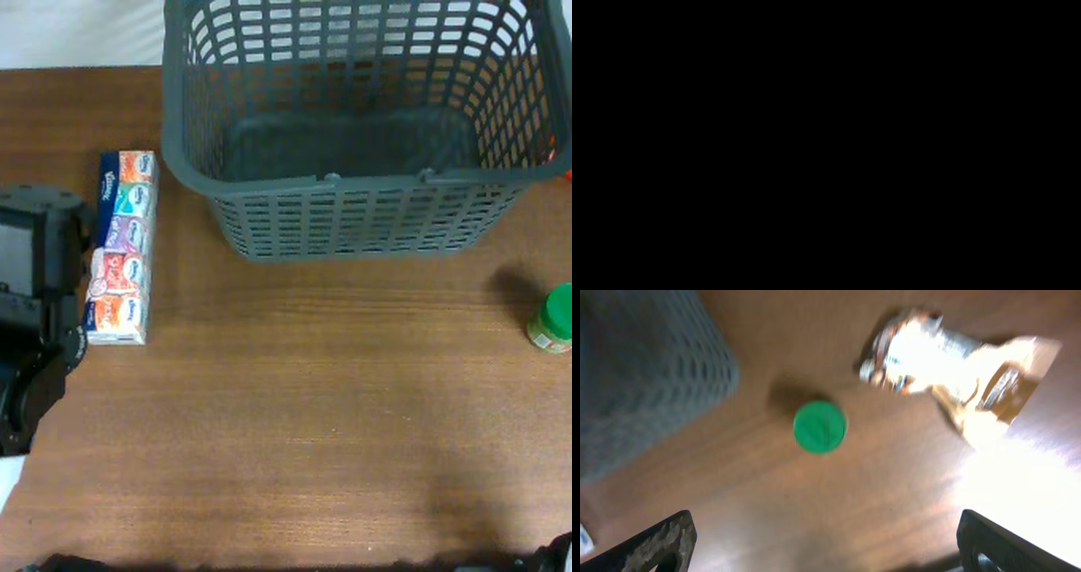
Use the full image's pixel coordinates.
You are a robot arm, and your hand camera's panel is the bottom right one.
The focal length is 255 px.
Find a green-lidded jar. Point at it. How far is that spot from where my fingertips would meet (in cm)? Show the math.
Where the fingertips would meet: pixel (827, 523), depth ~ 9.5 cm
Green-lidded jar: pixel (821, 427), depth ~ 31.3 cm
Forward = object depth - fingertip depth = 31.3 - 9.5 = 21.8 cm
Right of the fingertips ~ -0.9 cm
Down from the fingertips ~ -3.9 cm
Straight-line distance = sqrt(forward**2 + right**2 + down**2) = sqrt(21.8**2 + (-0.9)**2 + (-3.9)**2) = 22.2 cm
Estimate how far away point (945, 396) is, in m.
0.350
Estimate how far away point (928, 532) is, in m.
0.401
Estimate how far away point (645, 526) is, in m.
0.479
